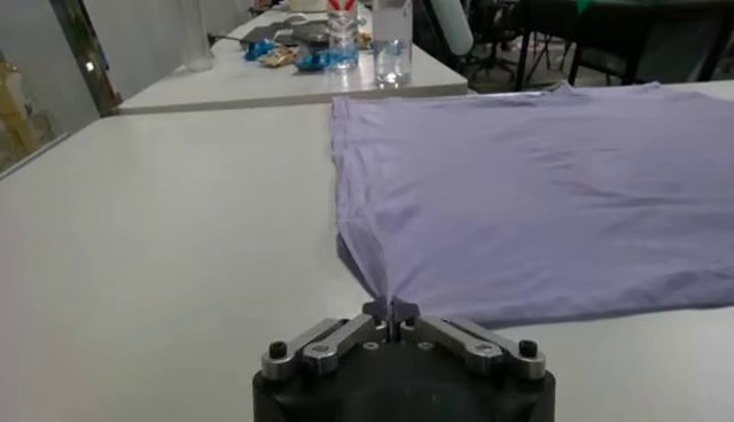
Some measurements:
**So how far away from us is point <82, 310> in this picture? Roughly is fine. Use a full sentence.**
In camera coordinates, point <82, 310> has a depth of 24 cm.

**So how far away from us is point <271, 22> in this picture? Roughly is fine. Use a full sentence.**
In camera coordinates, point <271, 22> has a depth of 163 cm.

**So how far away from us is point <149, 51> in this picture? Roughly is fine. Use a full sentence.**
In camera coordinates, point <149, 51> has a depth of 219 cm.

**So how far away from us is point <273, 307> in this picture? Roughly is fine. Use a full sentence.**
In camera coordinates, point <273, 307> has a depth of 24 cm.

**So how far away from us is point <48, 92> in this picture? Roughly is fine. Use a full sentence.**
In camera coordinates, point <48, 92> has a depth of 63 cm.

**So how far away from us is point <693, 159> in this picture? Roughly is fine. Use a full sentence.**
In camera coordinates, point <693, 159> has a depth of 38 cm.

